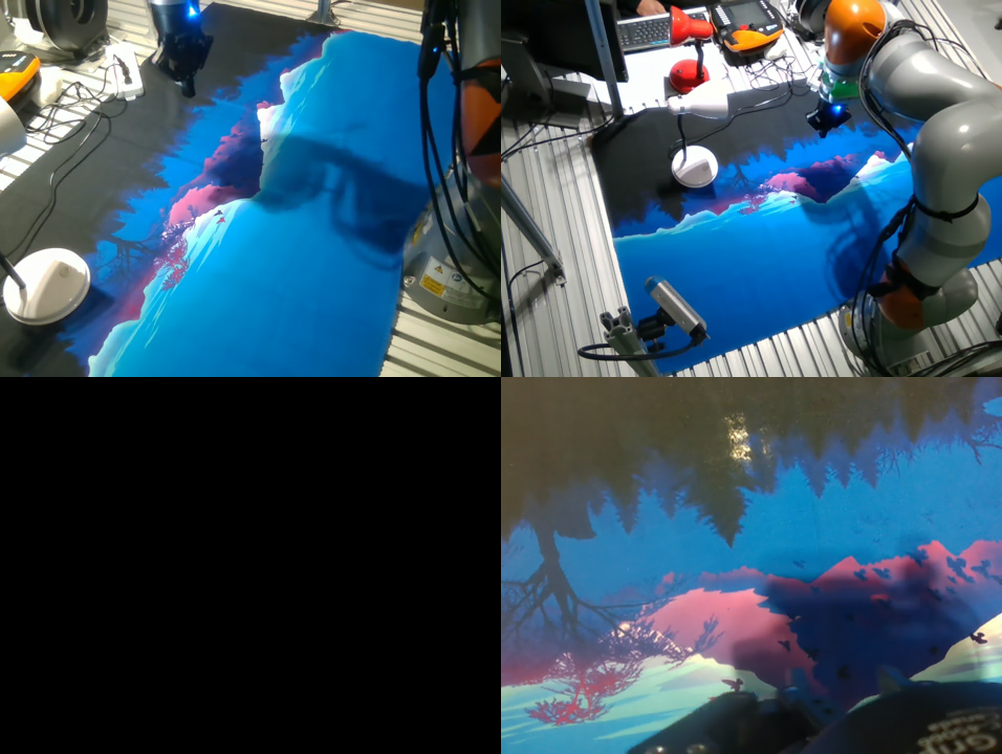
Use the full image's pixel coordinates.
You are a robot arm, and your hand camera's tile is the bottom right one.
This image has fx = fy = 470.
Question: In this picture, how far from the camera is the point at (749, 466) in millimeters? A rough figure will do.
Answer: 408 millimeters

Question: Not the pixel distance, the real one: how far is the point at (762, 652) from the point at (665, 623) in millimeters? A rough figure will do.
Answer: 92 millimeters

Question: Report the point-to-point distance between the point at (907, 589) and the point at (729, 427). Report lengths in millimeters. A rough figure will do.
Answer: 212 millimeters

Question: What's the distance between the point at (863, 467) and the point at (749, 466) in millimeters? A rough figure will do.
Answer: 99 millimeters

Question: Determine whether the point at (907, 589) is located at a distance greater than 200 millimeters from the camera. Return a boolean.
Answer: True

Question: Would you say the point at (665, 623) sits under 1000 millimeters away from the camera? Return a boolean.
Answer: True

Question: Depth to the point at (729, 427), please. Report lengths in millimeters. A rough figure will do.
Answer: 405 millimeters

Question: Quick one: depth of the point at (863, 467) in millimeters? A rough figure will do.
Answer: 408 millimeters

